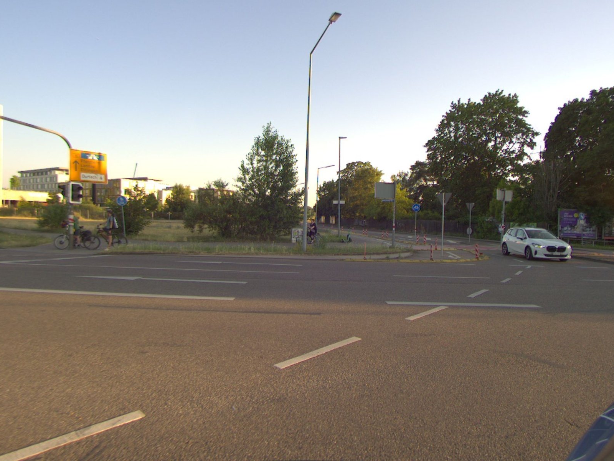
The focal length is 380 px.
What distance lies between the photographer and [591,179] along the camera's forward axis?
36.9 m

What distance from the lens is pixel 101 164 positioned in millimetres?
19048

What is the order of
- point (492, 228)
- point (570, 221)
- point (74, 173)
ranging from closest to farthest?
point (74, 173) < point (570, 221) < point (492, 228)

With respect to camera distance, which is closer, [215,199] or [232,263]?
[232,263]

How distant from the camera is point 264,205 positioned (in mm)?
26707

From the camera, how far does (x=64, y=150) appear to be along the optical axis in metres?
17.9

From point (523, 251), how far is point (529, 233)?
3.50 ft

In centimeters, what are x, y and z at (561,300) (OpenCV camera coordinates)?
(517, 137, 778)

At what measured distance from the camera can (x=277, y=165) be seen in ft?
85.3

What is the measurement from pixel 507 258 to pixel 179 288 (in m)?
16.0

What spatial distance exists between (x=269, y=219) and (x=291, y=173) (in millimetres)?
3385

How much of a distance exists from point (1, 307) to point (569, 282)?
1296cm

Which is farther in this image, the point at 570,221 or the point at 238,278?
the point at 570,221

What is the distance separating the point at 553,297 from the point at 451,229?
45.8 meters

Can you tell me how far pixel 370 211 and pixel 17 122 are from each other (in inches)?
2355

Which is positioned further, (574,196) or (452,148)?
(452,148)

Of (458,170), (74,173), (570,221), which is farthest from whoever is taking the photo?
(458,170)

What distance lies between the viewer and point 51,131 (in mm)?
17421

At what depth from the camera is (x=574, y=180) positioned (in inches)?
1456

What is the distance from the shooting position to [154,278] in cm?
970

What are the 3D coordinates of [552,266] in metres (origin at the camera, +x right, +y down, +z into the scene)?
(9.74, 1.37, 15.19)

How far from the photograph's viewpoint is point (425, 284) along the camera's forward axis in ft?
32.1

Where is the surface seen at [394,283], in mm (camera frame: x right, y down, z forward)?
(2241, 1311, 9778)
